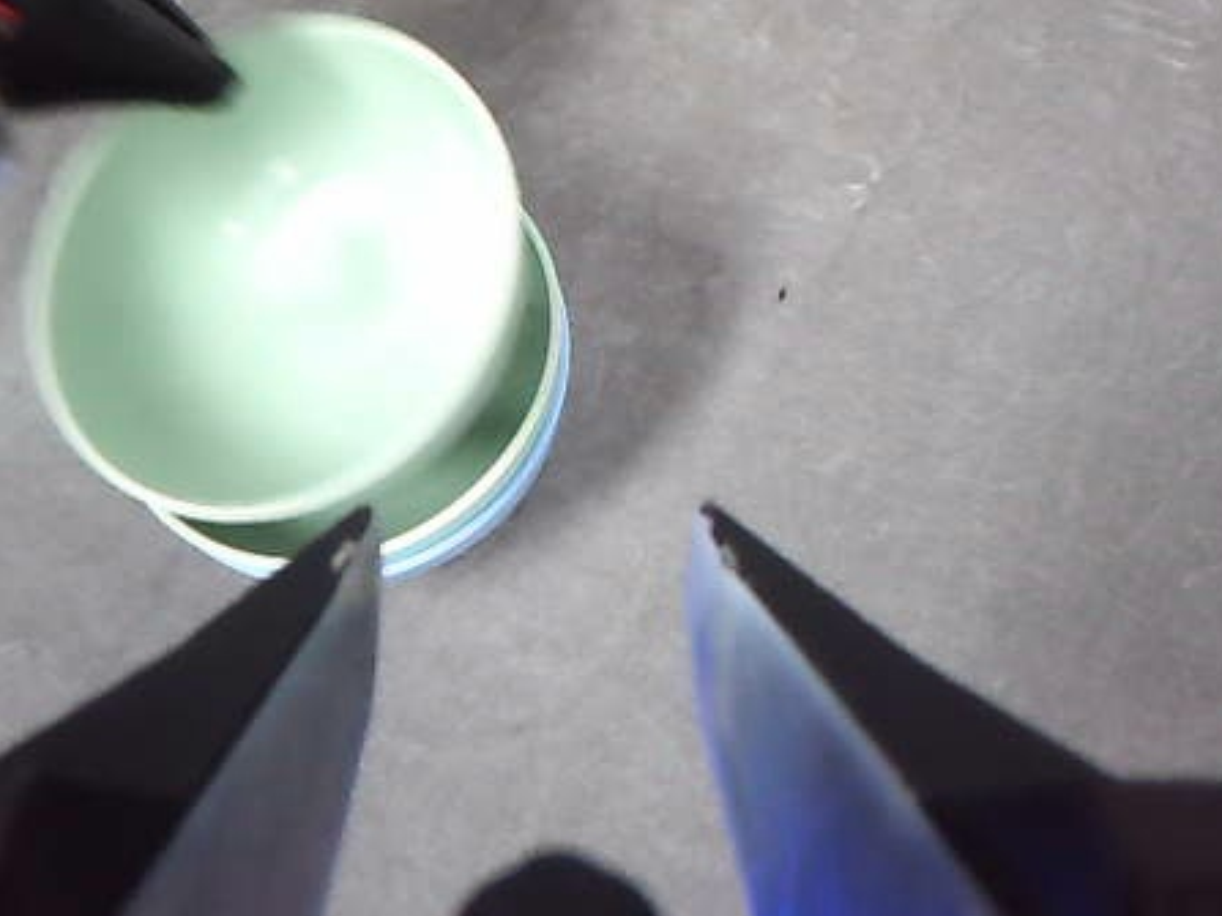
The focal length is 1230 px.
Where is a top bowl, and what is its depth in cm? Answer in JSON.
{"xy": [272, 288], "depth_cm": 35.3}
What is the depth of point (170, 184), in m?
0.34
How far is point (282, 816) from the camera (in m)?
0.10
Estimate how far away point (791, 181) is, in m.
0.43
